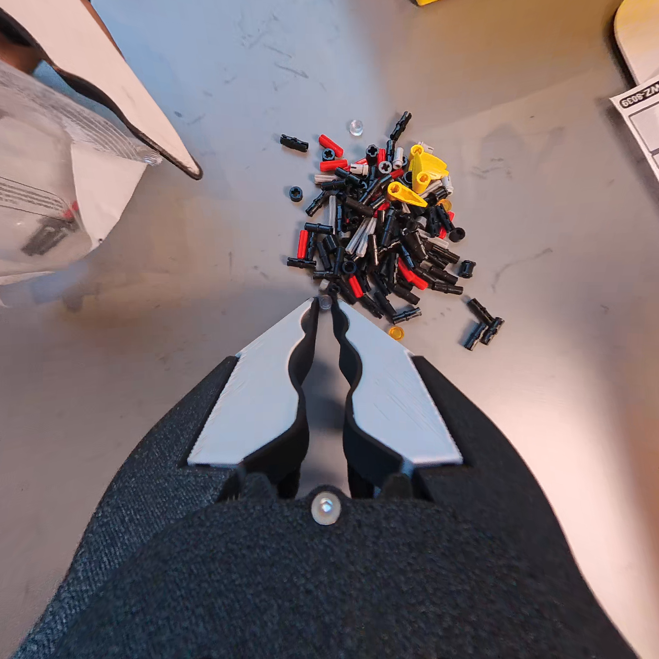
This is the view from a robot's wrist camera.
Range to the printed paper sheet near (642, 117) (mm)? 158 millimeters
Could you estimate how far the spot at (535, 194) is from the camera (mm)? 160 millimeters
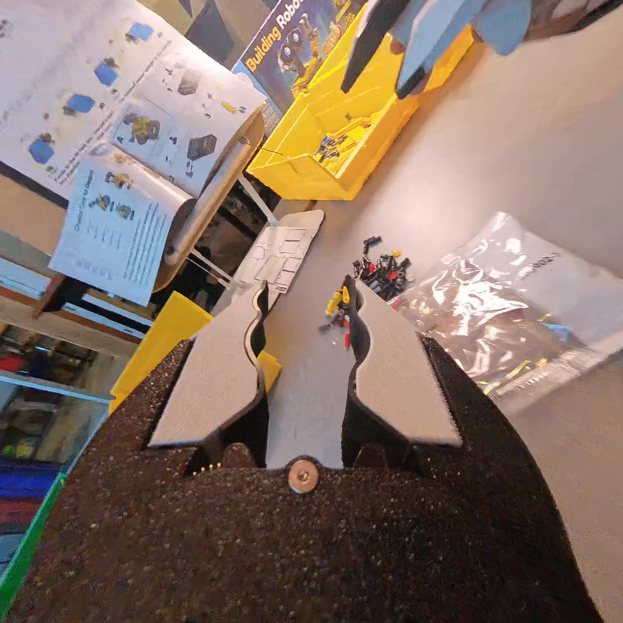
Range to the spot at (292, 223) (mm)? 526 millimeters
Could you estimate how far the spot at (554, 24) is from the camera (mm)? 163 millimeters
